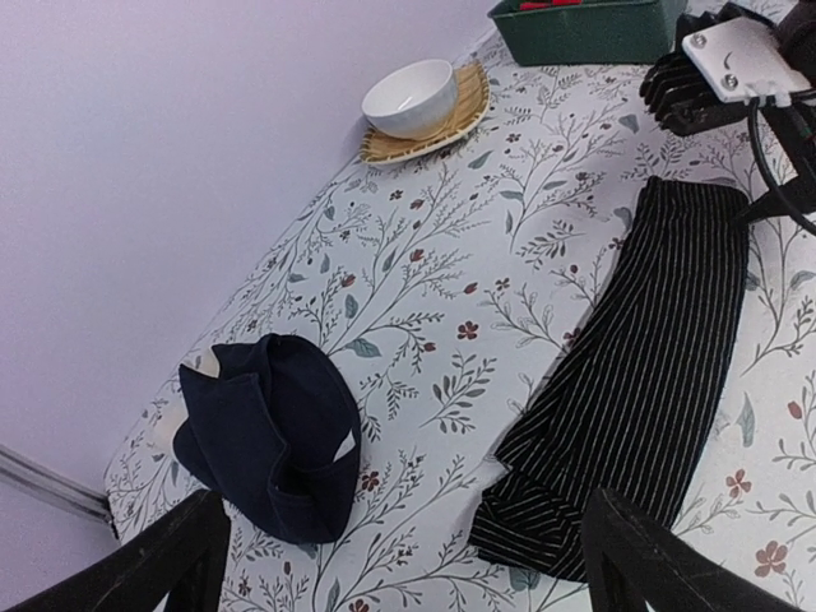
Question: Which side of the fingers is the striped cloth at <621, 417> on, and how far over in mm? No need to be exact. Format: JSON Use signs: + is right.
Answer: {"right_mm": 117}

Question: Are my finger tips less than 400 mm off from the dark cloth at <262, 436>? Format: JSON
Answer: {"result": true}

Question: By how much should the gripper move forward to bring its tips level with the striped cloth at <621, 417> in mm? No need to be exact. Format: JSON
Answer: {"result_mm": 101}

